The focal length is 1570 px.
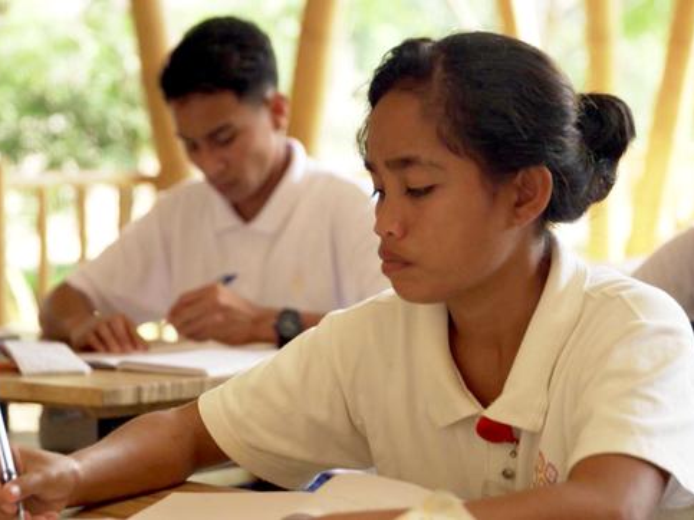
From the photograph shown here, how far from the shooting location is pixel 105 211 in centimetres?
1119

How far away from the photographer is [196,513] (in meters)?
1.61

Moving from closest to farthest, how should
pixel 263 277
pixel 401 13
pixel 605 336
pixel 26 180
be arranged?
1. pixel 605 336
2. pixel 263 277
3. pixel 26 180
4. pixel 401 13

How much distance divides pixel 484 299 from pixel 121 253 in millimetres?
1955

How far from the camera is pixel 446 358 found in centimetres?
171

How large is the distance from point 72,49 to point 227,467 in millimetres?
7989

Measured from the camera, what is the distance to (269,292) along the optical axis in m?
3.34

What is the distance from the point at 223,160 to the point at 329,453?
1.45 meters

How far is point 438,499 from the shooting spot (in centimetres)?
131

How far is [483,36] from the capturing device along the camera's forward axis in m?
1.62

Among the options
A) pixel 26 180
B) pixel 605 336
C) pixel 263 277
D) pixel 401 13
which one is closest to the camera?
pixel 605 336

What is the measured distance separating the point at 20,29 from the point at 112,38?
0.61 metres

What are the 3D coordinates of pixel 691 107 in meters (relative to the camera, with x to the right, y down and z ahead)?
(1.21, -0.54, 5.52)

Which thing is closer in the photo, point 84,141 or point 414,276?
point 414,276

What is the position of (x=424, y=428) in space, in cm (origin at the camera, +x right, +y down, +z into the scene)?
(8, 18, 172)

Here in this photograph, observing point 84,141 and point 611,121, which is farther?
point 84,141

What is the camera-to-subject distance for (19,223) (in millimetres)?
10936

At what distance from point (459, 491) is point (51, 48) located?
8833mm

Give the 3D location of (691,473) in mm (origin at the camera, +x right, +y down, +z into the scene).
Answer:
(313, 194, 1435)

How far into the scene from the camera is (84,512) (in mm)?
1673

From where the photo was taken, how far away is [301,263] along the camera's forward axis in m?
3.33

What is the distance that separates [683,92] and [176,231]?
2.48 metres

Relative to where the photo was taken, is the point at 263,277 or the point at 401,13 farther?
the point at 401,13
